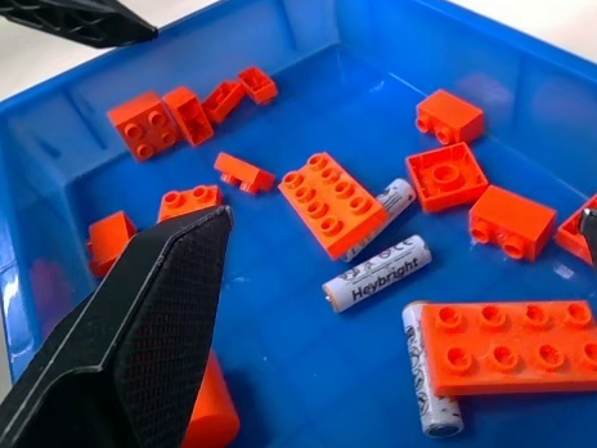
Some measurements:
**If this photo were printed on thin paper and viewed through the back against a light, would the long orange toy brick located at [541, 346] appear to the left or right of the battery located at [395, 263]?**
left

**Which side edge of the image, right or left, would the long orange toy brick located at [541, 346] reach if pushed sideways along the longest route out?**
left

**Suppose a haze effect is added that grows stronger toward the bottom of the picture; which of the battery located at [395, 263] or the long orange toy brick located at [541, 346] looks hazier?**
the long orange toy brick

